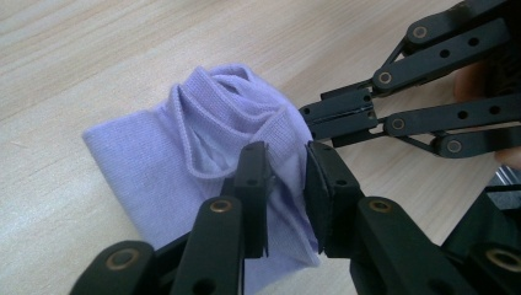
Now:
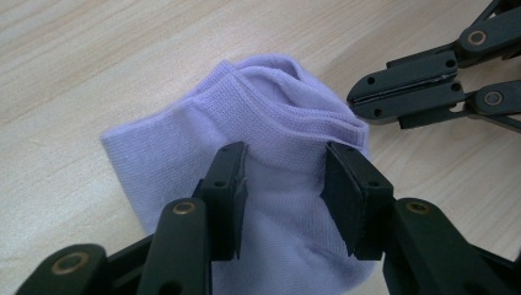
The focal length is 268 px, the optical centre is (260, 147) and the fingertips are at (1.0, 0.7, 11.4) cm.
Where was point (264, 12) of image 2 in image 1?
[230, 32]
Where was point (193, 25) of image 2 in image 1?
[167, 41]
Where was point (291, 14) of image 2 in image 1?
[254, 33]
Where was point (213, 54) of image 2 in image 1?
[185, 67]
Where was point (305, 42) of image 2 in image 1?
[265, 57]
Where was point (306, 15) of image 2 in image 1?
[267, 35]
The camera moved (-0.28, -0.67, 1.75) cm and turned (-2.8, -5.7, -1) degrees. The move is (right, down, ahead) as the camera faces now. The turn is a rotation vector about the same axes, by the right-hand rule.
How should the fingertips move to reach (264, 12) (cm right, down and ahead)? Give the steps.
Match in image 1: (230, 32)
Lens distortion: small
With the camera's turn undone = (230, 32) rotated by (2.8, 5.7, 1) degrees = (259, 17)
Parallax in x = 259 - 264 = -5 px, too small to triangulate
Depth by eye ≈ 12.8 cm
Right of the camera = (x - centre x) · depth / focal length = (264 - 260) · 12.8 / 268 = 0.2 cm
Down from the camera = (y - centre y) · depth / focal length = (12 - 147) · 12.8 / 268 = -6.4 cm
Offset = (right, down, depth) - fingertips = (0.2, -6.4, 12.8) - (1.0, 0.7, 11.4) = (-0.8, -7.1, 1.4) cm
Between the fingers? no
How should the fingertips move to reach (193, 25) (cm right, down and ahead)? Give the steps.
Match in image 1: (167, 41)
Lens distortion: small
With the camera's turn undone = (167, 41) rotated by (2.8, 5.7, 1) degrees = (196, 27)
Parallax in x = 196 - 193 = 3 px, too small to triangulate
Depth by eye ≈ 12.0 cm
Right of the camera = (x - centre x) · depth / focal length = (193 - 260) · 12.0 / 268 = -3.0 cm
Down from the camera = (y - centre y) · depth / focal length = (25 - 147) · 12.0 / 268 = -5.5 cm
Offset = (right, down, depth) - fingertips = (-3.0, -5.5, 12.0) - (1.0, 0.7, 11.4) = (-4.0, -6.2, 0.6) cm
Between the fingers? no
